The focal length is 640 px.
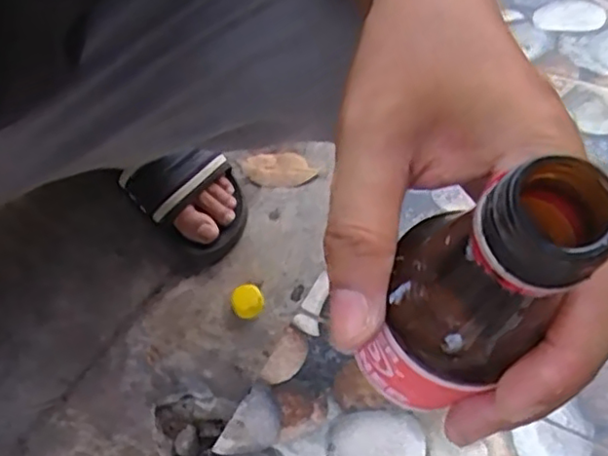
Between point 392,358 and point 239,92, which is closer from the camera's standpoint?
point 392,358

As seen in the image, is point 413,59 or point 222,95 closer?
point 413,59

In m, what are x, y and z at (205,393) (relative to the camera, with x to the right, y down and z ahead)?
(-0.094, 0.157, 0.606)

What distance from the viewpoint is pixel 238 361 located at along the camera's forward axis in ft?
1.934

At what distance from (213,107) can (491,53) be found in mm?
251

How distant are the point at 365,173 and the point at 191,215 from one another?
1.594ft

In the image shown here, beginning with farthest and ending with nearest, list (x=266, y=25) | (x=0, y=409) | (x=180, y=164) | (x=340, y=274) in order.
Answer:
(x=180, y=164), (x=0, y=409), (x=266, y=25), (x=340, y=274)

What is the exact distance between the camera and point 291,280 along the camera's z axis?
629 mm

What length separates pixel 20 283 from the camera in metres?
0.646

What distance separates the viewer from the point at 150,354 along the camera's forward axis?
608 millimetres

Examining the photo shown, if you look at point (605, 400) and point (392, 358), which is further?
point (605, 400)

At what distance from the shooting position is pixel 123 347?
24.07 inches

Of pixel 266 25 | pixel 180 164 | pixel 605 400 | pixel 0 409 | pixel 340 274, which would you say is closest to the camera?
pixel 340 274

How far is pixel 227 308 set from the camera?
61.3cm

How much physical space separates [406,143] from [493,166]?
0.087 feet

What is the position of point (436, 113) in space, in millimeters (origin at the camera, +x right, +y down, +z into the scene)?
(39, -34, 188)

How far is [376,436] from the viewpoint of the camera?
1.722ft

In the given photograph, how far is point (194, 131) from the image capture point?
1.453 ft

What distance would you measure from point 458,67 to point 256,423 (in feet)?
1.388

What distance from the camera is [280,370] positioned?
0.571 m

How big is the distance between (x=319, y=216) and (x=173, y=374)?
21.1 centimetres

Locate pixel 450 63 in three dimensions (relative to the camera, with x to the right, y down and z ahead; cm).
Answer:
(4.3, -4.9, 18.9)

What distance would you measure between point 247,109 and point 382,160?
0.240 meters
